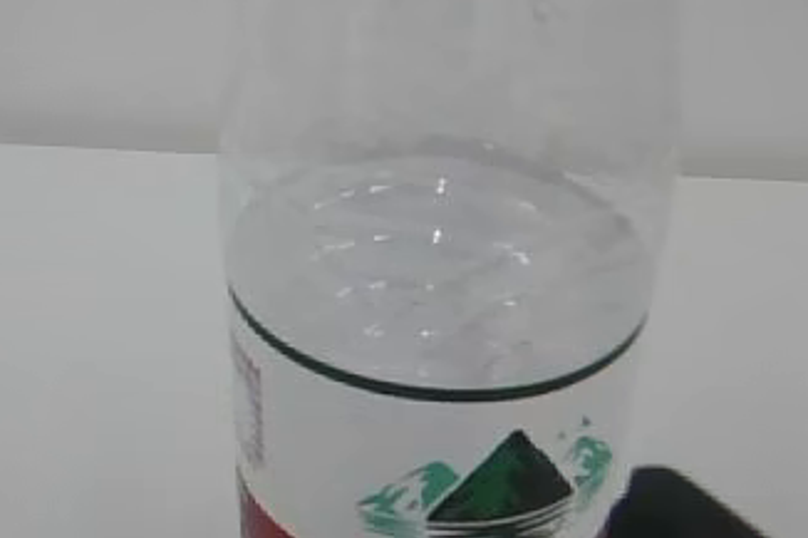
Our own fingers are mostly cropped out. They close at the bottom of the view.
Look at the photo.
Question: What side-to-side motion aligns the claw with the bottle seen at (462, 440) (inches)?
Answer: Right: 1.1 inches.

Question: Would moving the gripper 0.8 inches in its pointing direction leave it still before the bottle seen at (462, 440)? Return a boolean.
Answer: True

